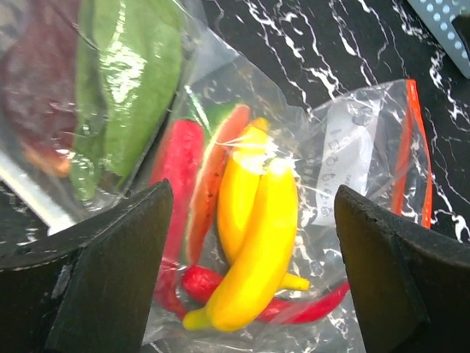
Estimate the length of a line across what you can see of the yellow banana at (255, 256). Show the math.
True span ≈ 12.0 cm
Endpoints: (217, 328), (295, 183)
Apparent span = √((295 − 217)² + (328 − 183)²) = 165 px
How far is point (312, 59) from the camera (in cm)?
37.9
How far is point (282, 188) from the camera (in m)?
0.25
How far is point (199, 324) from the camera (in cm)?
24.9
